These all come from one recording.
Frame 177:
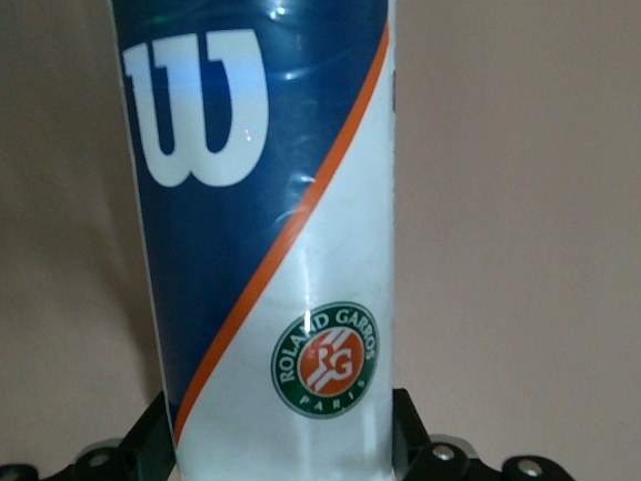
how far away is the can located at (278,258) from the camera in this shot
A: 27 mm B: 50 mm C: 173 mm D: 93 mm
D: 93 mm
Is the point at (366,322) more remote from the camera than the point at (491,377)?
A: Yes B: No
B: No
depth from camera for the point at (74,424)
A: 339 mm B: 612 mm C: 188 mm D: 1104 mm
C: 188 mm
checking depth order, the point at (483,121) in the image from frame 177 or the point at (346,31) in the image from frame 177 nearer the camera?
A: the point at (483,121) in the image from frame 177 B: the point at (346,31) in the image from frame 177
B: the point at (346,31) in the image from frame 177
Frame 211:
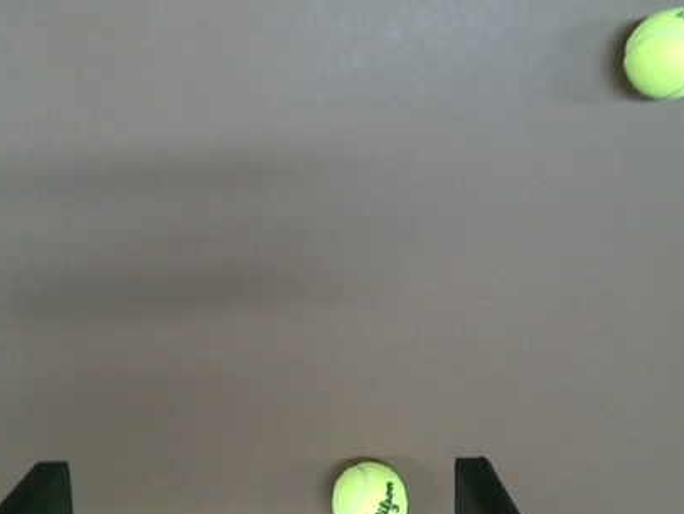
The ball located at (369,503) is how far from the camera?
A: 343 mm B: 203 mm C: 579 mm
C: 579 mm
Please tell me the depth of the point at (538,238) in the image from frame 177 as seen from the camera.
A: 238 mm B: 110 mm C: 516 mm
A: 238 mm
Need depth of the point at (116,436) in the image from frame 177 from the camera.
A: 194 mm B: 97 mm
A: 194 mm
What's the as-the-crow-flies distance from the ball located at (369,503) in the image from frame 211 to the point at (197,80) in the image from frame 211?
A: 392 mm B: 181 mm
A: 392 mm
